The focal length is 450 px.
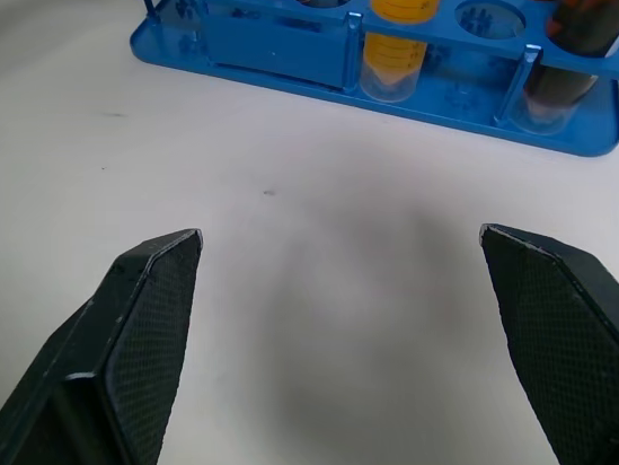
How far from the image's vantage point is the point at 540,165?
200 millimetres

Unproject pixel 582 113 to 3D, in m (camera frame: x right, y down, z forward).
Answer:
(0.129, -0.056, 0.212)

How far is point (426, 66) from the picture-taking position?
0.224 meters

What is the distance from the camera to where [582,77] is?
0.185 metres

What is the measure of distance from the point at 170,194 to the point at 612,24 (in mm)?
182

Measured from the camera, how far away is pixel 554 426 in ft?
0.245

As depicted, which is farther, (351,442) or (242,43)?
(242,43)

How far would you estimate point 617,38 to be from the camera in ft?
0.566

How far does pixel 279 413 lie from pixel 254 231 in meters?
0.068

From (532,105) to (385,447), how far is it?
158mm

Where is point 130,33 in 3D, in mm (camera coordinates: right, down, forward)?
(-101, -112, 243)

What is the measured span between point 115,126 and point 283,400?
5.74 inches

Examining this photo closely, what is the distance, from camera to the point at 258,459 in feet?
0.430

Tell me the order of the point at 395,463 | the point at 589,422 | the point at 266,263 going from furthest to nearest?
1. the point at 266,263
2. the point at 395,463
3. the point at 589,422

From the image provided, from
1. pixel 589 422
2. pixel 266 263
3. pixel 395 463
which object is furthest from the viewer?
pixel 266 263

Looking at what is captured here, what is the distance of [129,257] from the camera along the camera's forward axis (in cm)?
7.4

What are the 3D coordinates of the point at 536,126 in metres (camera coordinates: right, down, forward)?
(0.103, -0.048, 0.204)

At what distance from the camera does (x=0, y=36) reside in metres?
0.239

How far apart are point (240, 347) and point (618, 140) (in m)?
0.187

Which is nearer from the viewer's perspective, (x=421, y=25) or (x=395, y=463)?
(x=395, y=463)

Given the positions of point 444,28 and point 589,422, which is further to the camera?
point 444,28

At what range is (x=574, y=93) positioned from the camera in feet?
0.632
